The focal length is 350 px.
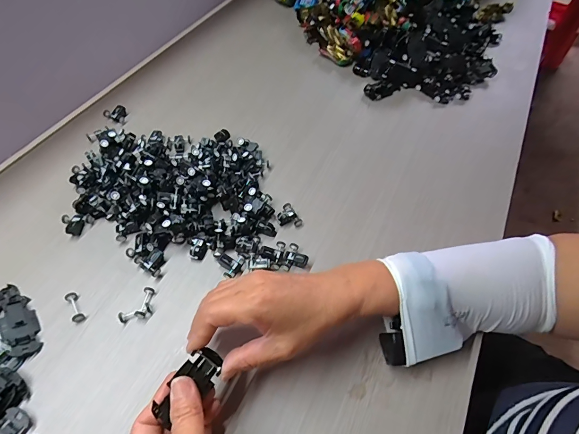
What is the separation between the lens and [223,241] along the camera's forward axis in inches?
15.91

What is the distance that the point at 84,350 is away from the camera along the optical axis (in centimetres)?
34.5

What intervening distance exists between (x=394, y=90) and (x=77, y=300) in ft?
1.804

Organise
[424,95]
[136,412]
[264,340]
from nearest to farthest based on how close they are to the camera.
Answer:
[264,340] → [136,412] → [424,95]

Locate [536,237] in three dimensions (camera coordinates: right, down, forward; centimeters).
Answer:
(25.0, 2.1, 35.9)

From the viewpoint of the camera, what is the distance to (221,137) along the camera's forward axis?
50.2 centimetres

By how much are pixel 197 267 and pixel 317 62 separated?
1.440ft

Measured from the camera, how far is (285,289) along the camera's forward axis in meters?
0.286

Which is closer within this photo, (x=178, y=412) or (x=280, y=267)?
(x=178, y=412)

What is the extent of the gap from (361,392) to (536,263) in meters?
0.206

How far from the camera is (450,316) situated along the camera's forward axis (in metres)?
0.317

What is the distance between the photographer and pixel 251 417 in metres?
0.320

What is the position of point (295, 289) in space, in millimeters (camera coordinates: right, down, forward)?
(5, 60, 289)

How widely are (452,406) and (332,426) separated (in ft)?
0.365

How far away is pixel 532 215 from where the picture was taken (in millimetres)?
1340

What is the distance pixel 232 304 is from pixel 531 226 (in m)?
1.445

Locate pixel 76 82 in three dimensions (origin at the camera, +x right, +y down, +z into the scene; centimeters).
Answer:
(-68.5, -43.3, 114.0)

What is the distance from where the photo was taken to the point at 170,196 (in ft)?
1.357

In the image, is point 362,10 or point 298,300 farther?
point 362,10

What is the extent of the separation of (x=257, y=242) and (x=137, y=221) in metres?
0.143

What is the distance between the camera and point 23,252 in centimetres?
40.5

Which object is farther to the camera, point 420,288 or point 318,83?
point 318,83

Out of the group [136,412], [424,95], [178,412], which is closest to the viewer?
[178,412]
